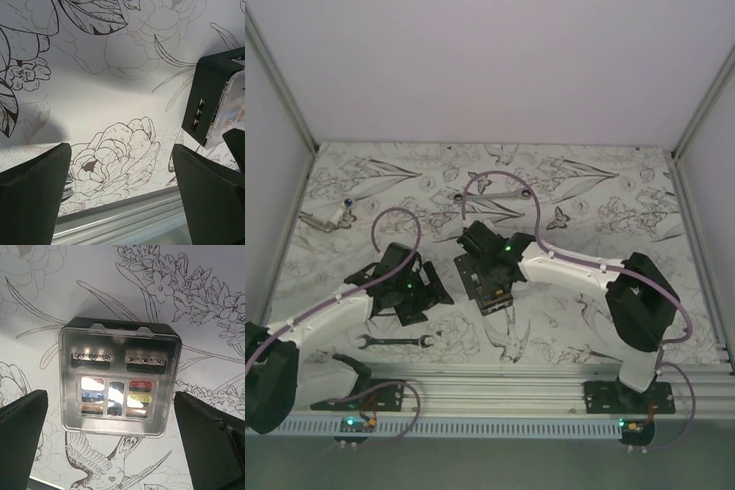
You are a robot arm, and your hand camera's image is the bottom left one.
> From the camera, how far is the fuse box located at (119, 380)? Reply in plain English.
The depth is 16.4 cm.
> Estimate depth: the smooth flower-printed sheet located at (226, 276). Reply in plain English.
Depth: 17.0 cm.
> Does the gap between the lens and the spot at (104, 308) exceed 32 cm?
no
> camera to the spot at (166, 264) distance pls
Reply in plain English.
Approximately 16.7 cm.
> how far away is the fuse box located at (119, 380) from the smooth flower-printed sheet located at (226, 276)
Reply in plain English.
Around 11.3 cm, point to point.
